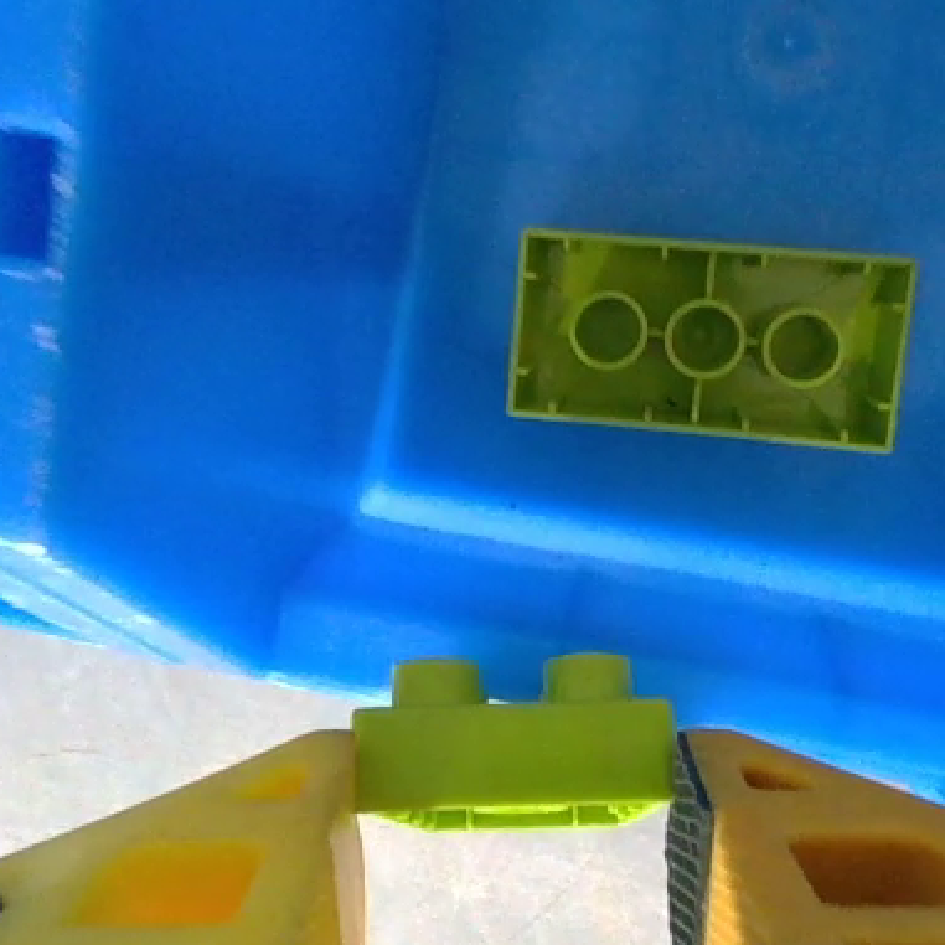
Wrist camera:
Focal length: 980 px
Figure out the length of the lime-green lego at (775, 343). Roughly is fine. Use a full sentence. A ruler laid along the lime-green lego at (775, 343) would read about 6 cm.
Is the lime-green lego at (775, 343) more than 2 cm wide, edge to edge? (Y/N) Y
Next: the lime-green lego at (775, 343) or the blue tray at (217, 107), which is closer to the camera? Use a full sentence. Of the lime-green lego at (775, 343) and the blue tray at (217, 107), the lower depth value goes to the blue tray.
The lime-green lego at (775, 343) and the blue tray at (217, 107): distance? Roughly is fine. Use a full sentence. As the crow flies, the lime-green lego at (775, 343) to the blue tray at (217, 107) is 10 cm.
